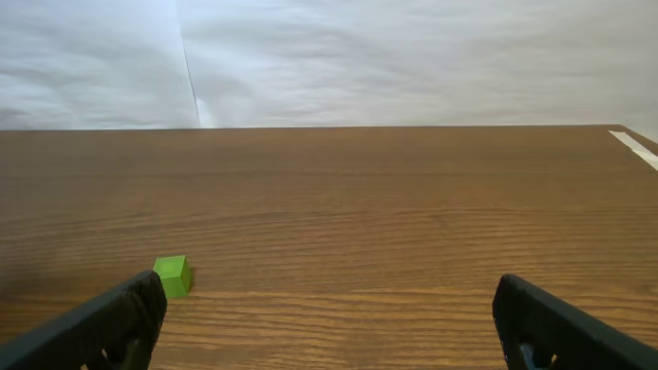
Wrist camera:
Which is at a greater distance from the camera, the spot at pixel [52, 164] or the green cube near [173, 276]? Answer in JSON.
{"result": "spot at pixel [52, 164]"}
Looking at this photo, would you say the spot at pixel [636, 353] is nearer to the camera than the spot at pixel [355, 266]? Answer in JSON.
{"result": true}
Tell me the distance from the viewpoint to the spot at pixel [185, 338]. (Unit: inches) Round it. Answer in JSON.
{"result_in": 11}
Measure the green cube near [173, 276] to the spot at pixel [355, 266], straight line. (Unit: inches) Round it. Answer in JSON.
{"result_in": 7}
Is the spot at pixel [343, 276] in excess of 30 in from the lens? Answer in JSON.
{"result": false}
What's nearer the camera in this picture, the spot at pixel [67, 307] or the spot at pixel [20, 54]? Answer in JSON.
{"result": "spot at pixel [67, 307]"}
Next, the distance between the spot at pixel [185, 338] and the spot at pixel [343, 276]. (Unit: inches) Round it. Answer in JSON.
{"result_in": 6}
